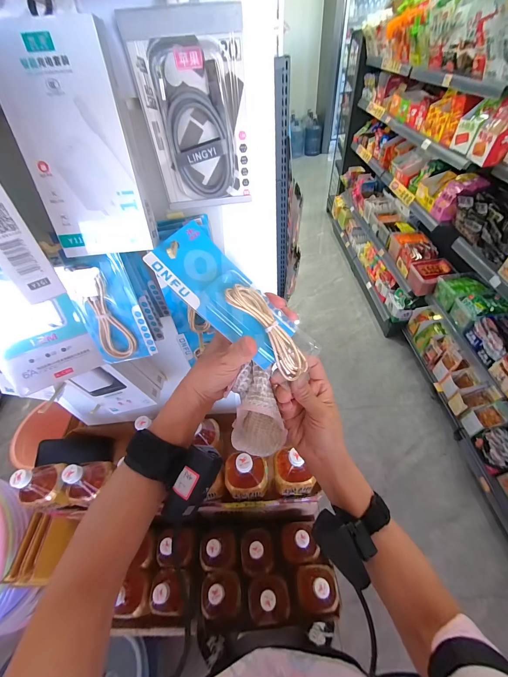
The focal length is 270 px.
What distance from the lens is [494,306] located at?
4.133 feet

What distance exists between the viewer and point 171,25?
0.649 feet

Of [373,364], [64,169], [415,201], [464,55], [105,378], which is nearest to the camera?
[64,169]

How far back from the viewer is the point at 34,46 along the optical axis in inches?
7.11

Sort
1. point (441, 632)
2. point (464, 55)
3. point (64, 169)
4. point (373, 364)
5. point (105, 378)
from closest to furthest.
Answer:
1. point (64, 169)
2. point (441, 632)
3. point (105, 378)
4. point (464, 55)
5. point (373, 364)

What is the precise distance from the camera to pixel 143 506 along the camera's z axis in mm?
260

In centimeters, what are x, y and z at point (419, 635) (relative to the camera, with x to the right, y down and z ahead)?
(16.1, 28.9, 26.2)

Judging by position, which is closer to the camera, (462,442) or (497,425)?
(497,425)

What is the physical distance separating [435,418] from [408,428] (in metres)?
0.16

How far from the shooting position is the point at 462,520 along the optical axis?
117.4 centimetres

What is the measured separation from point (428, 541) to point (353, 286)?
1.70m

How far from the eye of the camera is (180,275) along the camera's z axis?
0.873 feet

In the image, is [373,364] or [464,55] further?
[373,364]

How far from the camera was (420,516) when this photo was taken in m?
1.22

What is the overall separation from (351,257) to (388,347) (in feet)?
3.07

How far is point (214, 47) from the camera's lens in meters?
0.21

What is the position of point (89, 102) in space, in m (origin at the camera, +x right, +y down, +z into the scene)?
(-0.121, -0.174, 0.198)

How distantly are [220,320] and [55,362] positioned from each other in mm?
226

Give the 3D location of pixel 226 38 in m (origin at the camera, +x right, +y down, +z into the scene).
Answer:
(-0.021, -0.228, 0.204)

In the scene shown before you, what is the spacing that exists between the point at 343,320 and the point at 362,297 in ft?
0.77

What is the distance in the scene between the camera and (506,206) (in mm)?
1115

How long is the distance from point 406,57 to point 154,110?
6.623ft

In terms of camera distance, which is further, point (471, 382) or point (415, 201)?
point (415, 201)
